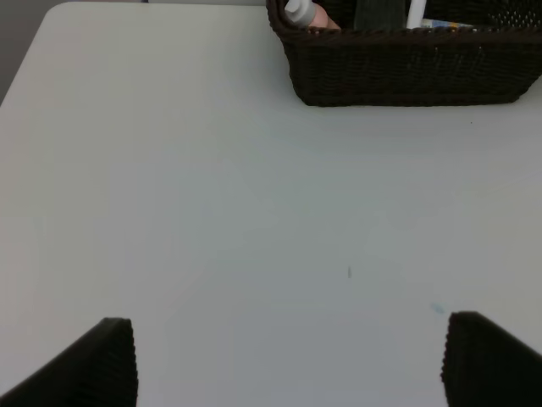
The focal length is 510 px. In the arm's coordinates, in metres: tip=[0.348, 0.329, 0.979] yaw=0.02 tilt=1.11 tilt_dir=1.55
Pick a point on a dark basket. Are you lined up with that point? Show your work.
Dark basket: at (486, 64)
Going straight down, the gripper lands: below the picture
Error right in the picture ~ 0.193 m
Error up in the picture ~ 0.327 m
Picture right, in the arm's axes = (cos(yaw), sin(yaw)) = (cos(0.02), sin(0.02)) = (1.000, 0.020)
Picture up, in the arm's axes = (-sin(yaw), cos(yaw)) = (-0.020, 1.000)
Move = error right * picture right + error up * picture up = 0.193 * (1.000, 0.020) + 0.327 * (-0.020, 1.000) = (0.186, 0.331) m
Goal = tip + move = (0.348, 0.329) + (0.186, 0.331) = (0.534, 0.660) m
Length of the move = sqrt(0.186**2 + 0.331**2) = 0.380 m
Lined up (within 0.02 m)? 0.380 >= 0.02, so no
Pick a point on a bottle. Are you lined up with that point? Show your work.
Bottle: at (303, 13)
Going straight down, the gripper lands: below the picture
Error right in the picture ~ 0.029 m
Error up in the picture ~ 0.333 m
Picture right, in the arm's axes = (cos(yaw), sin(yaw)) = (cos(0.02), sin(0.02)) = (1.000, 0.020)
Picture up, in the arm's axes = (-sin(yaw), cos(yaw)) = (-0.020, 1.000)
Move = error right * picture right + error up * picture up = 0.029 * (1.000, 0.020) + 0.333 * (-0.020, 1.000) = (0.022, 0.334) m
Goal = tip + move = (0.348, 0.329) + (0.022, 0.334) = (0.370, 0.663) m
Length of the move = sqrt(0.022**2 + 0.334**2) = 0.335 m
Lined up (within 0.02 m)? 0.335 >= 0.02, so no
